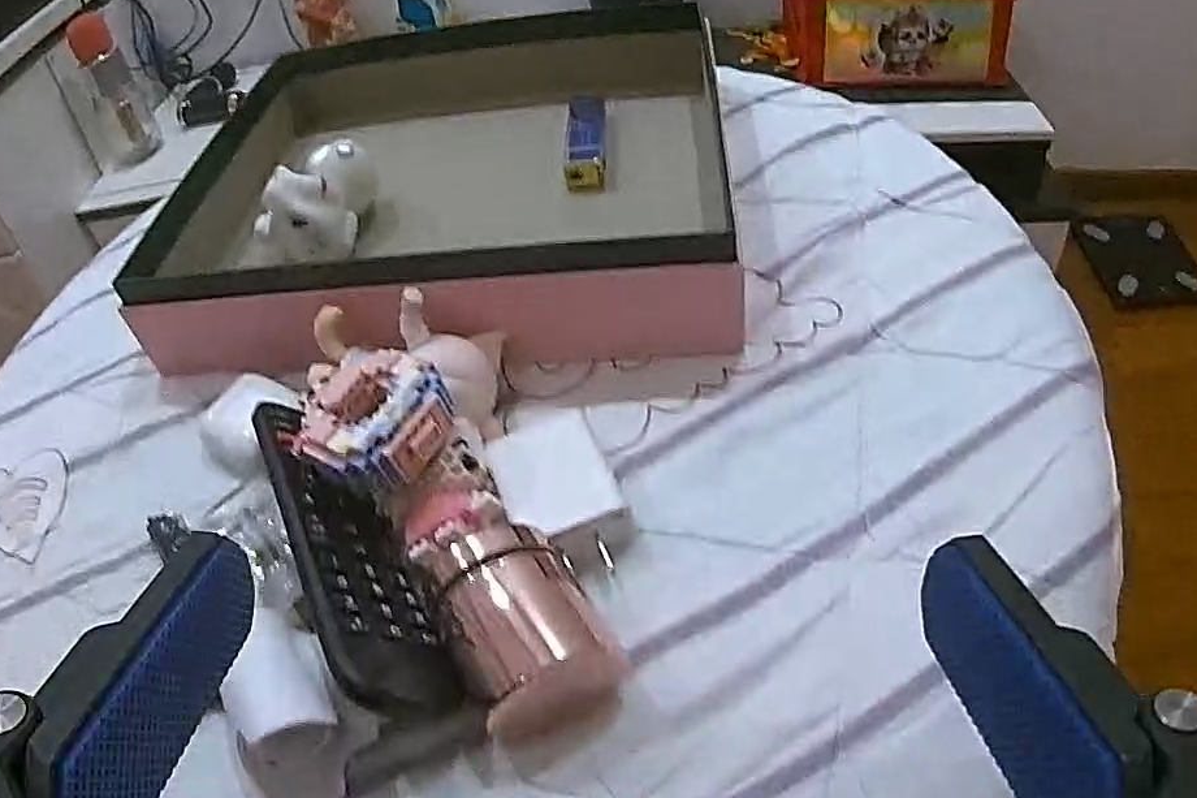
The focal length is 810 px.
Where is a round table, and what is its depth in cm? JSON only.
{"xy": [859, 414], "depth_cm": 28.9}
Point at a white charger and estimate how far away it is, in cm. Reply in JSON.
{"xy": [566, 479], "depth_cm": 26.7}
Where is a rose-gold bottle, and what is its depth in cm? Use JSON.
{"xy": [527, 629], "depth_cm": 20.8}
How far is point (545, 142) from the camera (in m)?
0.457
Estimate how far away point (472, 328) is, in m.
0.323
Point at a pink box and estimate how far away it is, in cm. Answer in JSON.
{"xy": [456, 310], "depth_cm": 31.8}
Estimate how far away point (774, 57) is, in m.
1.154
